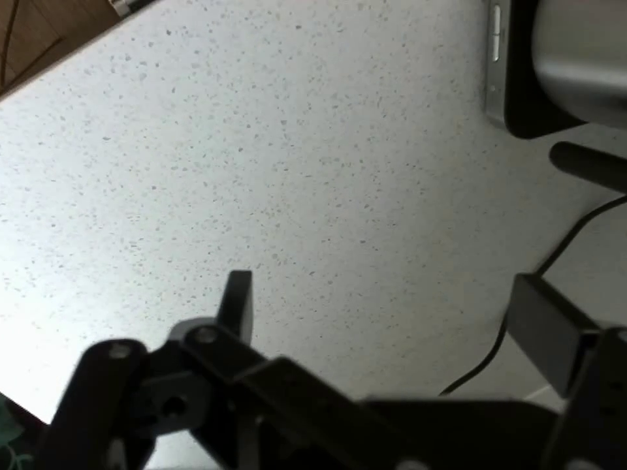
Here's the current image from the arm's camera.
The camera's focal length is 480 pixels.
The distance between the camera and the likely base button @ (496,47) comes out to 37.6 centimeters.
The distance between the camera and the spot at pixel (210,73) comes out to 34.4 centimeters.
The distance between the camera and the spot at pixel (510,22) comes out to 35.4 centimeters.
